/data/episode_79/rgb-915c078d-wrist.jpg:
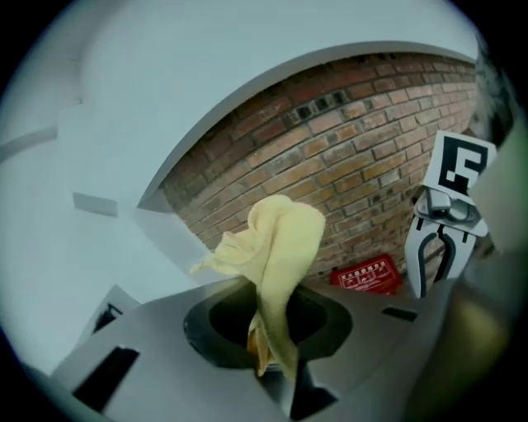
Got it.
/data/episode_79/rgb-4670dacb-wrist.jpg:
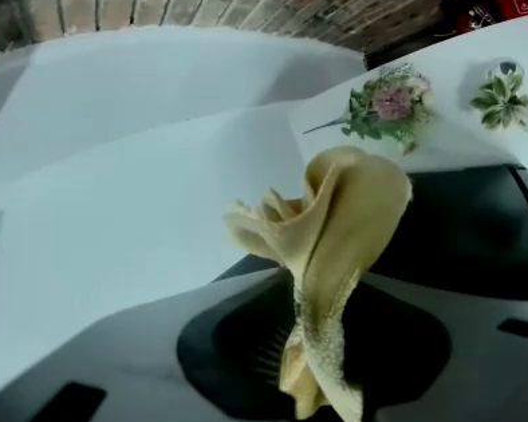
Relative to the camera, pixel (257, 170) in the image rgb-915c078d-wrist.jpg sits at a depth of 0.44 metres.
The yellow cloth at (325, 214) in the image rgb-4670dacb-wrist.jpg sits 0.09 metres from the camera.
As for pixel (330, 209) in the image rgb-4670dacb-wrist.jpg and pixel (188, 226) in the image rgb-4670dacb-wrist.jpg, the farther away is pixel (188, 226) in the image rgb-4670dacb-wrist.jpg.
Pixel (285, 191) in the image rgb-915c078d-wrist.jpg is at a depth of 0.46 metres.
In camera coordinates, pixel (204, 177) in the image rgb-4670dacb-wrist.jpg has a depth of 0.40 metres.
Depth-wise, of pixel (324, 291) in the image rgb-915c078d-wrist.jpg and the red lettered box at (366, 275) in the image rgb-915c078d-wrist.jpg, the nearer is pixel (324, 291) in the image rgb-915c078d-wrist.jpg.
